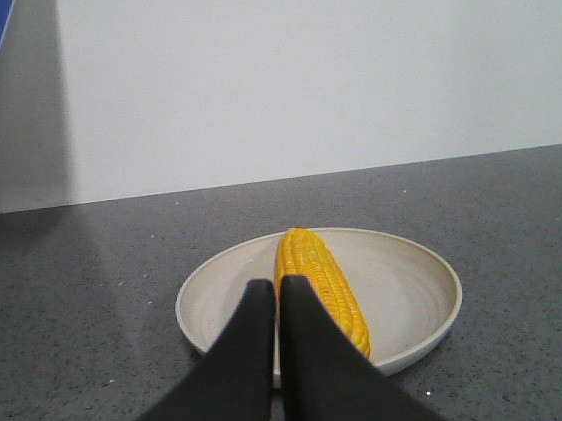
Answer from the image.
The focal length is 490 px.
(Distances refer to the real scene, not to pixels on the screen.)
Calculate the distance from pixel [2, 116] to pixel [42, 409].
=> Approx. 48.6 centimetres.
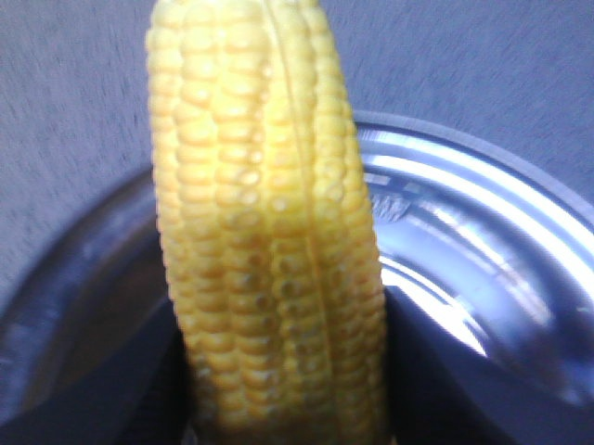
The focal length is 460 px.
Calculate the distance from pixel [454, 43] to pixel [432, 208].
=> Approx. 25.9 centimetres.
